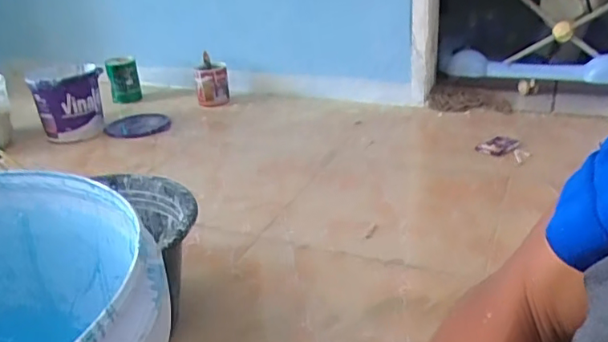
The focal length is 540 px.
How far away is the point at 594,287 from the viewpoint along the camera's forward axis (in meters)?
0.211

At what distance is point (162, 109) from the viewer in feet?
5.887

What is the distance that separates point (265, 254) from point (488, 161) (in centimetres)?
61.4

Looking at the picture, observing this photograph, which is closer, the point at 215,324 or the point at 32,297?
the point at 32,297

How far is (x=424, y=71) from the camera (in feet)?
5.563

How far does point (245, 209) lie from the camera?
43.50 inches

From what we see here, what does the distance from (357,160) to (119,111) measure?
91.5 centimetres

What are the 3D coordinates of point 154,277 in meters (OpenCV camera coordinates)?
(-0.093, 0.066, 0.338)

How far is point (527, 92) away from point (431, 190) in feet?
1.915

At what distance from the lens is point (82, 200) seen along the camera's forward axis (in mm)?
421

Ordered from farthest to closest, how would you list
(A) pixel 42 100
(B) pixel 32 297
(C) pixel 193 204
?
(A) pixel 42 100 > (C) pixel 193 204 > (B) pixel 32 297

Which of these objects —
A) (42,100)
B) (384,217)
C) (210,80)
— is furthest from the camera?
(210,80)

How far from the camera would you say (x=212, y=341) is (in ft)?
2.516

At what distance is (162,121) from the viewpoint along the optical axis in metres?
1.596

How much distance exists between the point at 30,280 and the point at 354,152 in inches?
38.42

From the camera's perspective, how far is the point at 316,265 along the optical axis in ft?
3.051

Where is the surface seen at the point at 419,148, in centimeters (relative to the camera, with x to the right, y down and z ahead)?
(29.1, -5.6, 137.5)

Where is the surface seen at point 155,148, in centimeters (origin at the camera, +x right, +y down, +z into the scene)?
(-38.2, -5.9, 139.7)

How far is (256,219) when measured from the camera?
1084mm

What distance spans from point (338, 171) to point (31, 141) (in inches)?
35.84

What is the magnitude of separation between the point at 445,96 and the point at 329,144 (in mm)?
480

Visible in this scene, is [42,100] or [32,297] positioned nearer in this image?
[32,297]

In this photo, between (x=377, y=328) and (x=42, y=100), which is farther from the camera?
(x=42, y=100)
